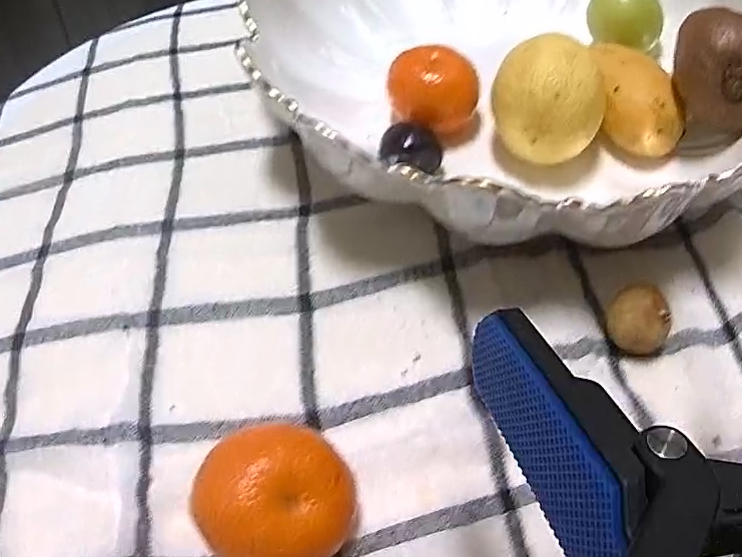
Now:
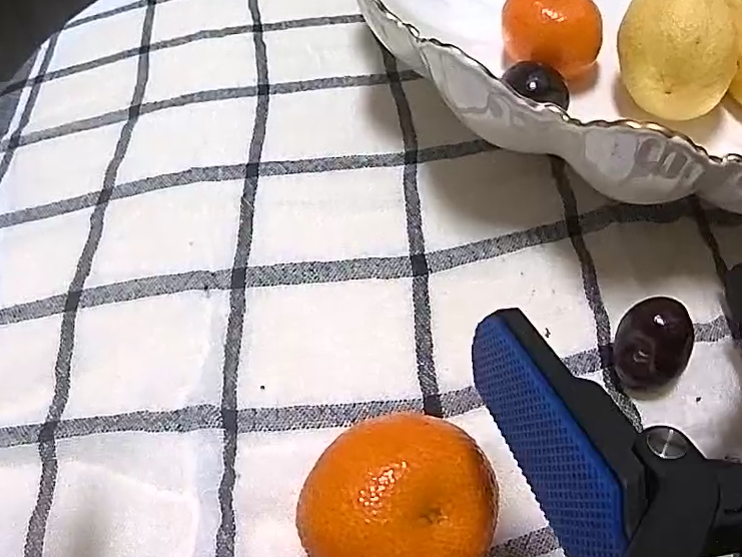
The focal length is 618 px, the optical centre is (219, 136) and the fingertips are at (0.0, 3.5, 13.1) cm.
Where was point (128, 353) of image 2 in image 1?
[63, 382]
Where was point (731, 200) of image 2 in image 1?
[583, 236]
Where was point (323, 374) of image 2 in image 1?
[223, 396]
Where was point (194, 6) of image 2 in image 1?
[123, 76]
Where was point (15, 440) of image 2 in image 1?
out of view
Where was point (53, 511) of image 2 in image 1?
[4, 512]
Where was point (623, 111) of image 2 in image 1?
[497, 158]
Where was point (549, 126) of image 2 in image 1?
[407, 184]
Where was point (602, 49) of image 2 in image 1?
[479, 103]
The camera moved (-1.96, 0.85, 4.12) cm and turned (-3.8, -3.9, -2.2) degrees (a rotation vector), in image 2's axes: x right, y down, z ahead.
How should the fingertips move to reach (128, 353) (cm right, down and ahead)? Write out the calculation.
Match in image 1: (63, 382)
Lens distortion: too large to triangulate
Depth by eye ≈ 19.3 cm
Right of the camera ≈ -3.0 cm
Down from the camera ≈ 7.1 cm
Offset = (right, down, depth) - fingertips = (-3.0, 7.1, 19.3) - (0.0, 3.5, 13.1) = (-3.0, 3.6, 6.2) cm
Would the fingertips close on that exact spot? no
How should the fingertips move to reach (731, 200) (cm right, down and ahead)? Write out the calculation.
Match in image 1: (583, 236)
Lens distortion: too large to triangulate
Depth by eye ≈ 14.5 cm
Right of the camera ≈ 16.3 cm
Down from the camera ≈ 2.0 cm
Offset = (right, down, depth) - fingertips = (16.3, 2.0, 14.5) - (0.0, 3.5, 13.1) = (16.3, -1.5, 1.4) cm
Would the fingertips close on that exact spot? no
